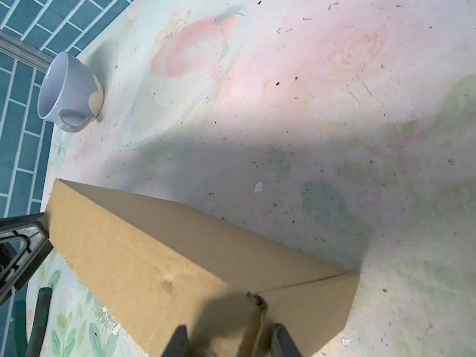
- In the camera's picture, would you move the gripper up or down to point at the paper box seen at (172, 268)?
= up
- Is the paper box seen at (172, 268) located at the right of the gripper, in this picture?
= No
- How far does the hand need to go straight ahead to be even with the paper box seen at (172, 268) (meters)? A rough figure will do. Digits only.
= 0.02
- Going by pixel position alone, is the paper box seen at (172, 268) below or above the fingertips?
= Above
